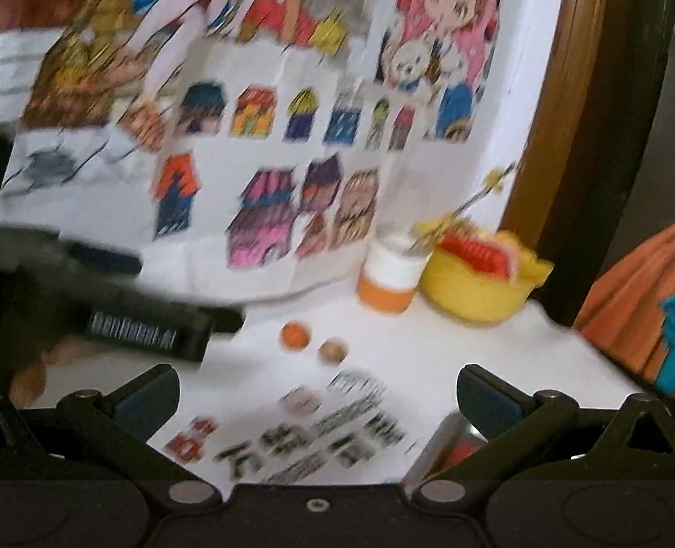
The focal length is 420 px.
Prompt: which one closer to camera, the brown fruit at pixel (332, 352) or pixel (143, 214)?
Response: pixel (143, 214)

Prompt: Length of the straight line joining the orange fruit at pixel (294, 336) and the brown fruit at pixel (332, 352), in mm?
Response: 46

Prompt: how about pixel (521, 285), is it farther than 780 millimeters from the camera
(yes/no)
Response: no

Prompt: what is the distance from camera to pixel (16, 332) minus the distance to pixel (536, 448)
Measure in mm.
Response: 74

Prompt: Which is more close to camera, the orange fruit at pixel (294, 336) or pixel (30, 320)?
Response: pixel (30, 320)

Prompt: How far away from the viewer does pixel (276, 373) sit, in mm?
Response: 430

